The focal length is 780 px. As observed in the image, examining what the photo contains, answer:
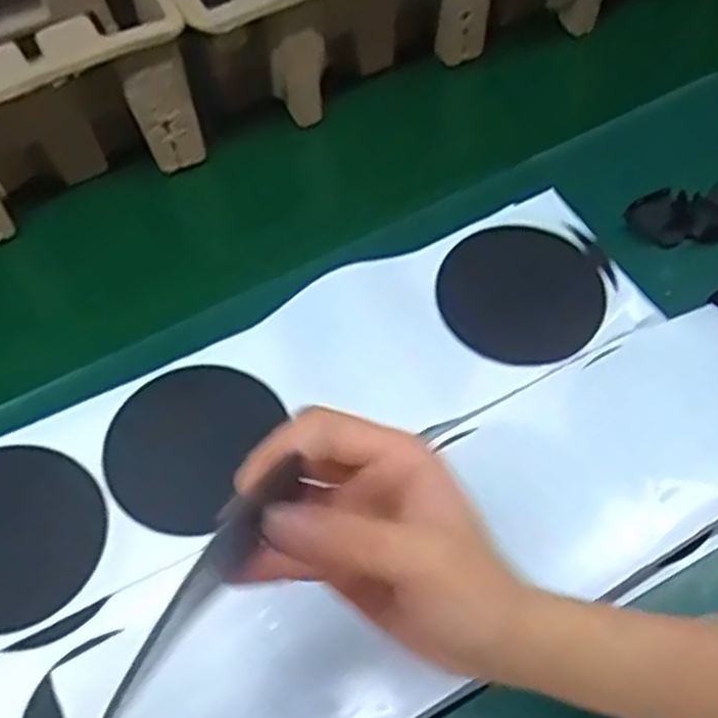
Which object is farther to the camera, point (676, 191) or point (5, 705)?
point (676, 191)

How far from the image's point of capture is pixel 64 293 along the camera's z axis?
66.0 cm

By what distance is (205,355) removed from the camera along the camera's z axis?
1.429 ft

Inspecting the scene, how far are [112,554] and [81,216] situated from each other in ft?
1.088

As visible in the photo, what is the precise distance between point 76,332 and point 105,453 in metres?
0.295

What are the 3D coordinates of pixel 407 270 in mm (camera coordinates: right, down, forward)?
(29, -48, 451)

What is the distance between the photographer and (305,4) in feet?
1.718

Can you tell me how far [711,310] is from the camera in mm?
430

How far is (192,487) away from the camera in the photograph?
1.307 feet

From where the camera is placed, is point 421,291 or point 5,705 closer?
point 5,705

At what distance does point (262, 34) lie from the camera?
1.780 feet

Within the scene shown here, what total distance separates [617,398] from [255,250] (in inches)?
13.59

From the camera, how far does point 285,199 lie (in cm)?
64.2

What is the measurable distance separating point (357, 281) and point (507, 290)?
5.18 inches

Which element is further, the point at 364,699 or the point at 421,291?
the point at 421,291

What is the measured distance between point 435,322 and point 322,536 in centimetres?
21.8

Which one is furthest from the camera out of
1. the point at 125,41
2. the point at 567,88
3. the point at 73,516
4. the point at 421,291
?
the point at 567,88

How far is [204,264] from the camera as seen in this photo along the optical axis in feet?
2.154

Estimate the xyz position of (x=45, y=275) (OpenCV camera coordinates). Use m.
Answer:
(-0.241, -0.060, 0.651)

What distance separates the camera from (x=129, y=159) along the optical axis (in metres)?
0.606

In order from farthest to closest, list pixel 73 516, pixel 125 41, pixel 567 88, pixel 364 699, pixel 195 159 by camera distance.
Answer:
pixel 567 88
pixel 195 159
pixel 125 41
pixel 73 516
pixel 364 699

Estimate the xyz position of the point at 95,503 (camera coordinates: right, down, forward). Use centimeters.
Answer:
(-13.1, 7.4, 39.7)

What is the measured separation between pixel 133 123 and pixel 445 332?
27.6cm
